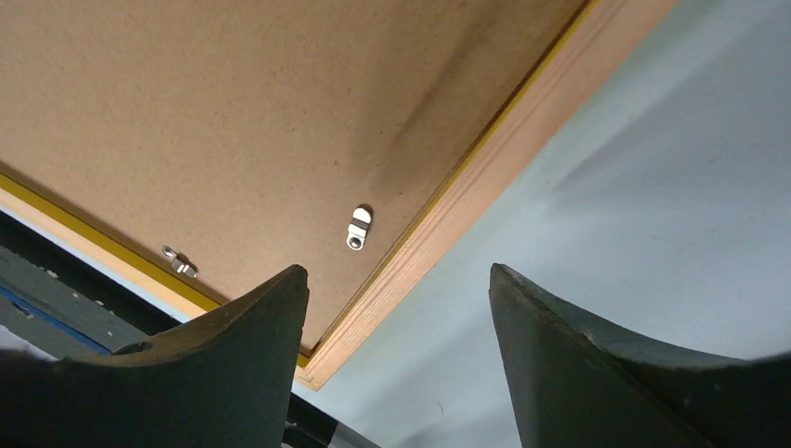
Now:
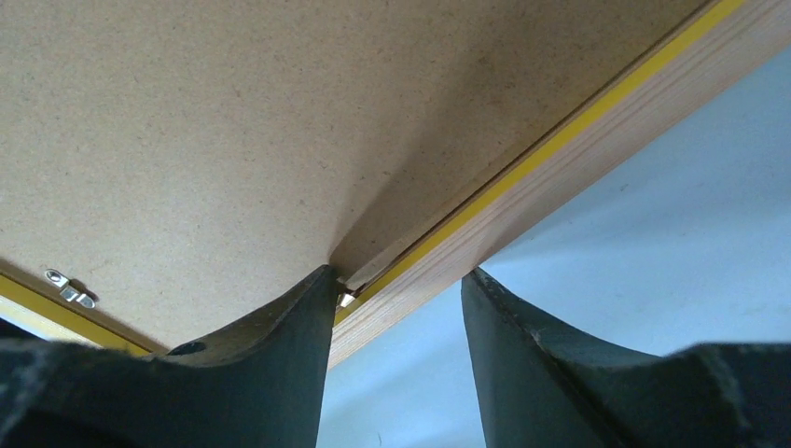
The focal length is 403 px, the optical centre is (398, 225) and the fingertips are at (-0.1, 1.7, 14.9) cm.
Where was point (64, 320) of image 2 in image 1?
[176, 288]
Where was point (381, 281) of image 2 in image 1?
[411, 230]
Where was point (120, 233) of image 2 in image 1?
[207, 209]
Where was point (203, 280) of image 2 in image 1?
[270, 245]
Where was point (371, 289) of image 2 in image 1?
[403, 238]
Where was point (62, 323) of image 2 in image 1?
[175, 290]
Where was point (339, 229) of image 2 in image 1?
[370, 183]
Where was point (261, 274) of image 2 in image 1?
[313, 236]
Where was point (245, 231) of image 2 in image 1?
[296, 195]
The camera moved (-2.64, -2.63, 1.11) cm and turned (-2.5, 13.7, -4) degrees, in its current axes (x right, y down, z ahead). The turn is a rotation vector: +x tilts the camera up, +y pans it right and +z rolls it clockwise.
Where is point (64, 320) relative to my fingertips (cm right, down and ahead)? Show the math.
In image 1: (176, 288)
Lens distortion: small
Corrected for the turn = (176, 288) rotated by (2.5, -13.7, 4) degrees = (26, 258)
Shift in y = 258 - 320 = -62 px
Pixels from centre = 258 - 225 = 33 px
Depth = (focal length * move down - pixels from centre * move ahead) / shift = (403 * (-2.63) - 33 * 1.11) / (-62) = (-1059.89 - 36.63) / (-62) = -1096.52 / (-62) = 17.7 cm
Right of the camera ≈ -14.9 cm
Down from the camera ≈ 4.2 cm
From the fingertips = (right, down, depth) - fingertips = (-14.9, 4.2, 17.7) - (-0.1, 1.7, 14.9) = (-14.8, 2.5, 2.8) cm
Between the fingers? no
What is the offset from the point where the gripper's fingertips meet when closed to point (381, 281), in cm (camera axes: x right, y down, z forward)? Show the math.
In image 1: (411, 230)
Lens distortion: small
Corrected for the turn = (411, 230) rotated by (2.5, -13.7, 4) degrees = (314, 210)
Shift in y = 210 - 281 = -71 px
Pixels from centre = 210 - 225 = -15 px
Depth = (focal length * move down - pixels from centre * move ahead) / shift = (403 * (-2.63) - (-15) * 1.11) / (-71) = (-1059.89 - (-16.65)) / (-71) = -1043.24 / (-71) = 14.7 cm
Right of the camera = (x - centre x) * depth / focal length = (381 - 398) * 14.7 / 403 = -0.6 cm
Down from the camera = (y - centre y) * depth / focal length = (281 - 225) * 14.7 / 403 = 2.0 cm
From the fingertips = (right, down, depth) - fingertips = (-0.6, 2.0, 14.7) - (-0.1, 1.7, 14.9) = (-0.5, 0.3, -0.2) cm
Between the fingers? yes
